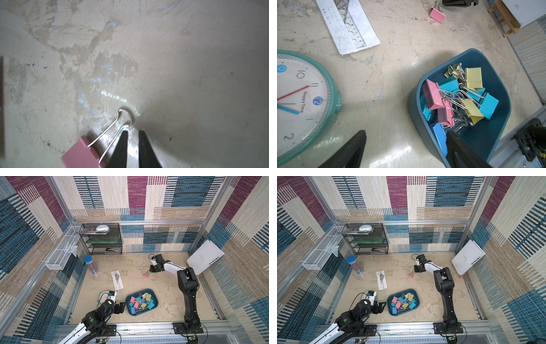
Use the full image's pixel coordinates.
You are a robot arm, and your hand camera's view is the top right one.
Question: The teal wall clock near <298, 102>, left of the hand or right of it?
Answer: Left

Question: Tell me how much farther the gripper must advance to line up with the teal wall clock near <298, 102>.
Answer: 1 in

